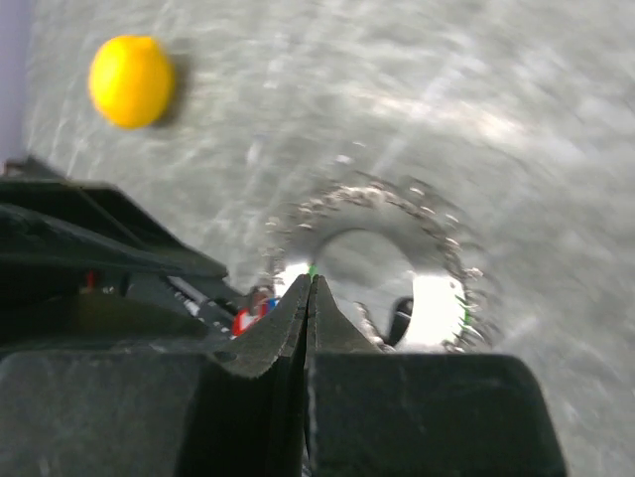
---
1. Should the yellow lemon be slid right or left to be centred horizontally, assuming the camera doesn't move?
Right.
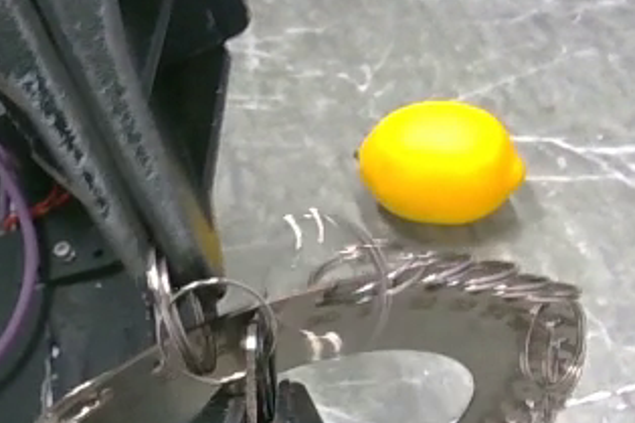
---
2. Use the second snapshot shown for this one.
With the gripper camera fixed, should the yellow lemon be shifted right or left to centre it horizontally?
Left.
